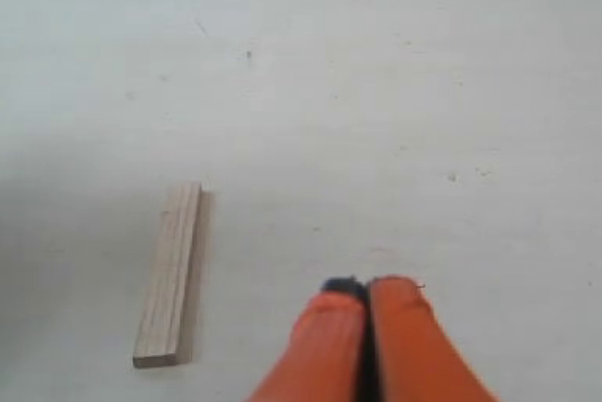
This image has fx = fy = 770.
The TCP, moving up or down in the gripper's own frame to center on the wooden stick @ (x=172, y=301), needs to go 11.4 cm down.
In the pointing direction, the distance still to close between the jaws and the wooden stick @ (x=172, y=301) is 18.8 cm.
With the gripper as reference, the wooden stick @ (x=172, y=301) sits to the left.
